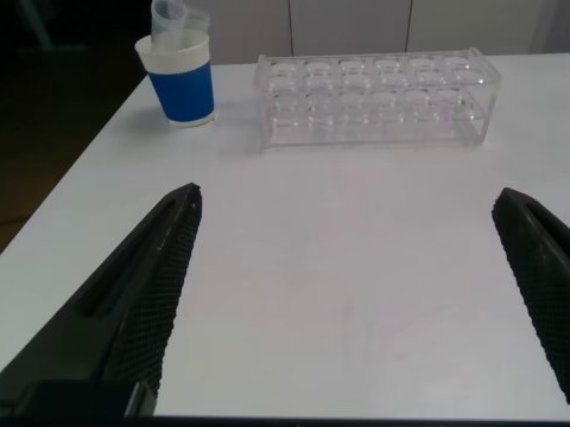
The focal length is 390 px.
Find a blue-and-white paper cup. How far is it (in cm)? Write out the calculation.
Pixel: (177, 69)
Edge pixels: (152, 83), (210, 77)
Span in pixels = √((210 - 152)² + (83 - 77)²) = 58 px
Real span ≈ 6.3 cm
Distance = focal length · real span / span in pixels = 390 · 6.3 / 58 = 42.4 cm
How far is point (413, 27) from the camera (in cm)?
128.0
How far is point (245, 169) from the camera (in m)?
0.388
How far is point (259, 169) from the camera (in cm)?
38.7
